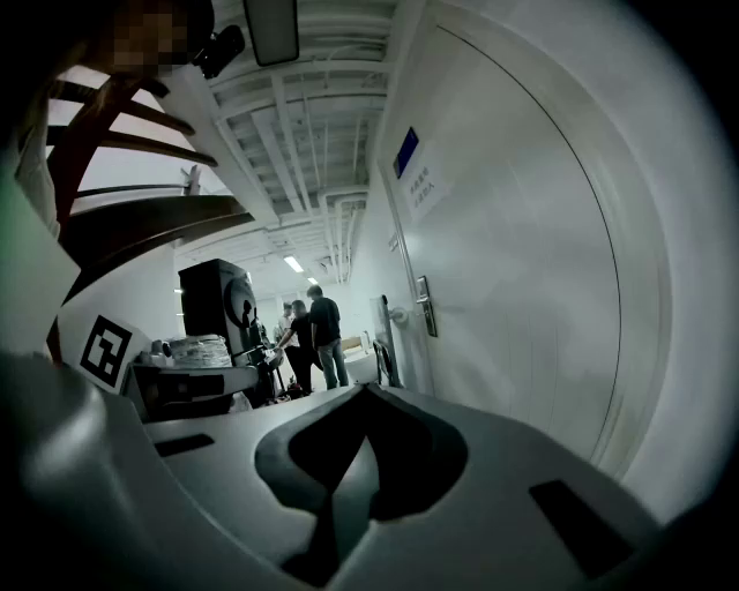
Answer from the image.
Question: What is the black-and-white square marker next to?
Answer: The marker is next to a table with things piled on it.

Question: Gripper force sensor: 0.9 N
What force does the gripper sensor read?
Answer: 0.9 N

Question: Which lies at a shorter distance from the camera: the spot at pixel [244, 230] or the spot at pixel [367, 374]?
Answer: the spot at pixel [244, 230]

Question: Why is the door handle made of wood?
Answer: The door handle isn't wood; it looks like metal.

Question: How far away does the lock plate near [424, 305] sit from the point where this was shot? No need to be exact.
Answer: 0.9 meters

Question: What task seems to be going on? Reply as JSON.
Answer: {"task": "approaching or opening a door"}

